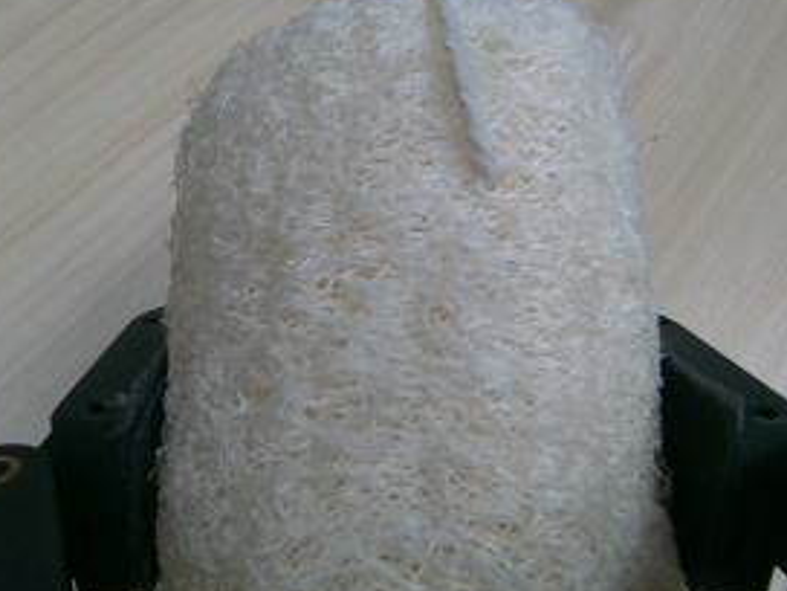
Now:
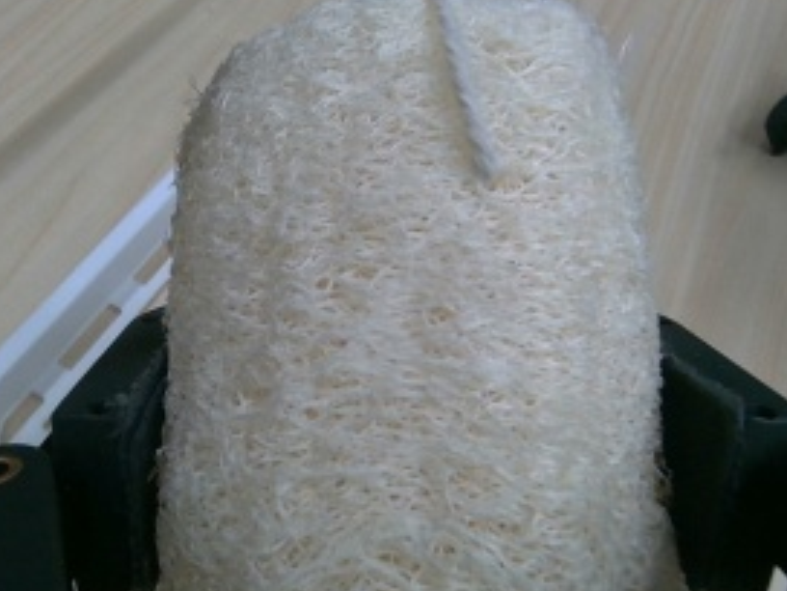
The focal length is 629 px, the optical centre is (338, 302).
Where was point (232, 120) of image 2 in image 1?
moved
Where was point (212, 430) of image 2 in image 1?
moved
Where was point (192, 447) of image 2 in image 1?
moved
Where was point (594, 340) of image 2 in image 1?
moved
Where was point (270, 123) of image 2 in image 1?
moved
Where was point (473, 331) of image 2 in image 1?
moved
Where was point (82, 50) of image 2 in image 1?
out of view
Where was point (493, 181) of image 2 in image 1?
moved
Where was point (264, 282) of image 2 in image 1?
moved
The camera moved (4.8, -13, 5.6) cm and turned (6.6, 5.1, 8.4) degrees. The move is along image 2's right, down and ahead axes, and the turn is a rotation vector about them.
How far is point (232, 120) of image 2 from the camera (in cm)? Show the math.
Match in image 1: it moved, so can't triangulate
Estimated depth ≈ 7.6 cm
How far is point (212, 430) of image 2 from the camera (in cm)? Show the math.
Match in image 1: it moved, so can't triangulate
Estimated depth ≈ 6.7 cm
